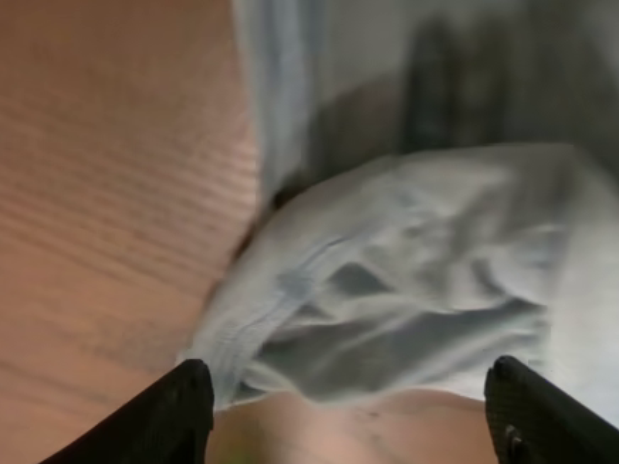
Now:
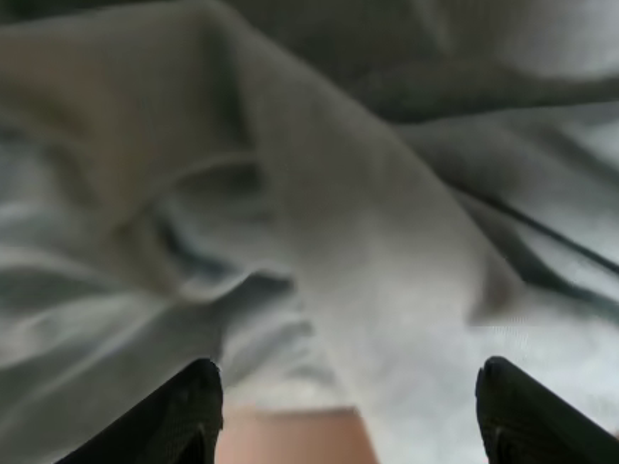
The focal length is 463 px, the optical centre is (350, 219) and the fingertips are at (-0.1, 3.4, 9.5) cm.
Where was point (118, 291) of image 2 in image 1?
[404, 293]
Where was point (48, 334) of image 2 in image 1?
[357, 311]
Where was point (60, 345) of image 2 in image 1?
[358, 318]
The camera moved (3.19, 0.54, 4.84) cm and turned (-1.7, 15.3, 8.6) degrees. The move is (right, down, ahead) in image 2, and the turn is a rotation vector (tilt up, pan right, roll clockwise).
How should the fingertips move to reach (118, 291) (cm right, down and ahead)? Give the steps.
Match in image 1: (404, 293)
Lens distortion: small
Corrected for the turn = (404, 293) rotated by (1.7, -15.3, -8.6) degrees = (290, 279)
Shift in x = 290 - 118 = 172 px
Pixels from centre = 290 - 350 = -60 px
Depth = (focal length * move right - pixels from centre * move ahead) / shift = (463 * 3.19 - (-60) * 4.84) / 172 = (1476.97 - (-290.4)) / 172 = 1767.37 / 172 = 10.3 cm
Right of the camera = (x - centre x) * depth / focal length = (118 - 350) * 10.3 / 463 = -5.2 cm
Down from the camera = (y - centre y) * depth / focal length = (291 - 219) * 10.3 / 463 = 1.6 cm
From the fingertips = (right, down, depth) - fingertips = (-5.2, 1.6, 10.3) - (-0.1, 3.4, 9.5) = (-5.1, -1.8, 0.8) cm
Is that point where the fingertips would close? no
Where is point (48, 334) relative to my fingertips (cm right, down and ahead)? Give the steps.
Match in image 1: (357, 311)
Lens distortion: small
Corrected for the turn = (357, 311) rotated by (1.7, -15.3, -8.6) degrees = (245, 306)
Shift in x = 245 - 48 = 197 px
Pixels from centre = 245 - 350 = -105 px
Depth = (focal length * move right - pixels from centre * move ahead) / shift = (463 * 3.19 - (-105) * 4.84) / 197 = (1476.97 - (-508.2)) / 197 = 1985.17 / 197 = 10.1 cm
Right of the camera = (x - centre x) * depth / focal length = (48 - 350) * 10.1 / 463 = -6.6 cm
Down from the camera = (y - centre y) * depth / focal length = (334 - 219) * 10.1 / 463 = 2.5 cm
From the fingertips = (right, down, depth) - fingertips = (-6.6, 2.5, 10.1) - (-0.1, 3.4, 9.5) = (-6.5, -0.9, 0.6) cm
Is that point where the fingertips would close? no
